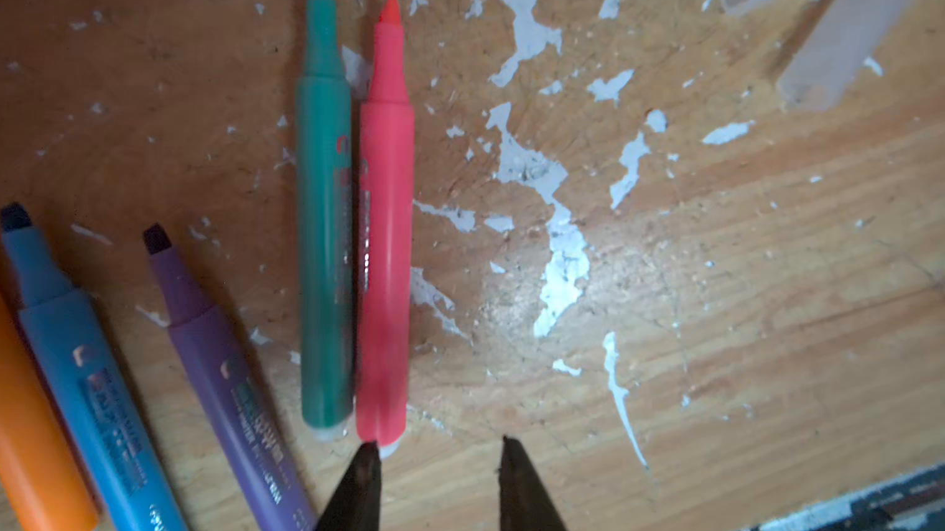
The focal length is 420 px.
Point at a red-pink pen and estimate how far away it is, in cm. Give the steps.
Location: (387, 113)
Endpoints: (360, 226), (411, 227)
Size in the image = sqrt((411 - 360)^2 + (227 - 226)^2) = 51 px
Real size: about 1.4 cm
Depth = focal length * real size / size in the image = 420 * 1.4 / 51 = 11.5 cm
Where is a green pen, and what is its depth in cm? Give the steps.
Location: (325, 97)
Endpoints: (297, 205), (351, 204)
Size in the image = sqrt((351 - 297)^2 + (205 - 204)^2) = 54 px
Real size: about 1.5 cm
Depth = focal length * real size / size in the image = 420 * 1.5 / 54 = 11.7 cm
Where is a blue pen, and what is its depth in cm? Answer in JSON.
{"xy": [59, 323], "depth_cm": 11.6}
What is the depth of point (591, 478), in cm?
14.9
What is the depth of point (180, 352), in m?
0.12
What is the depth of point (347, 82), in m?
0.12
